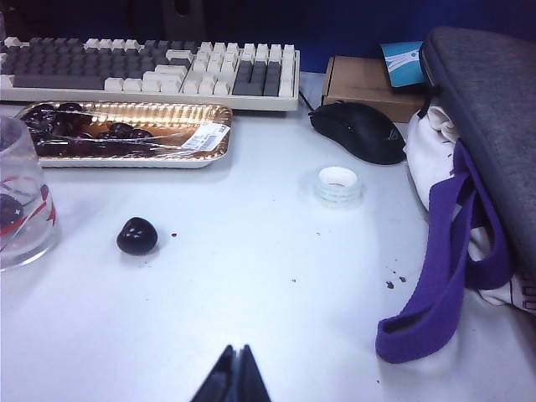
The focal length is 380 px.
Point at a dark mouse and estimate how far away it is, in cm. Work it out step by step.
Location: (360, 127)
Opposite edges: (348, 150), (374, 109)
Size in pixels = sqrt((374 - 348)**2 + (150 - 109)**2) = 49 px
Real size ~ 5.5 cm
Distance from the camera = focal length * real size / size in pixels = 380 * 5.5 / 49 = 42.7 cm
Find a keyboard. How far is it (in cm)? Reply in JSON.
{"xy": [252, 77], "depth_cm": 50.6}
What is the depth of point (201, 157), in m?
0.37
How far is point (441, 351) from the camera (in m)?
0.24
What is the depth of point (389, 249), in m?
0.31
